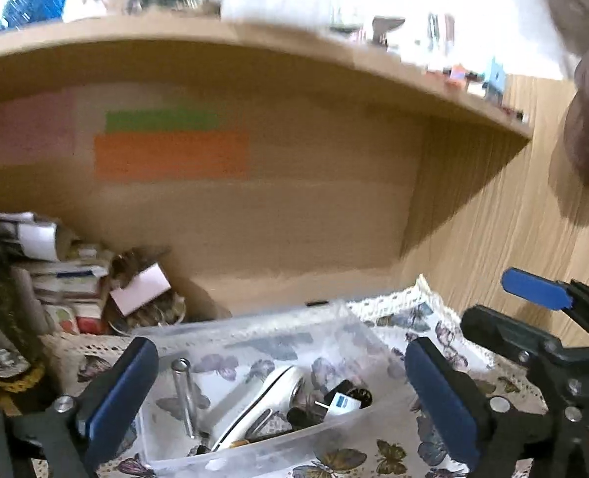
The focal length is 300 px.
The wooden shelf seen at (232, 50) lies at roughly 0.169 m from the camera.
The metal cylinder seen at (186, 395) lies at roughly 0.212 m from the camera.
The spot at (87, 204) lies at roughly 0.327 m from the camera.
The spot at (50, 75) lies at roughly 0.178 m from the camera.
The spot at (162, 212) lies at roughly 0.378 m from the camera.
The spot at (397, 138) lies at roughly 0.479 m from the camera.
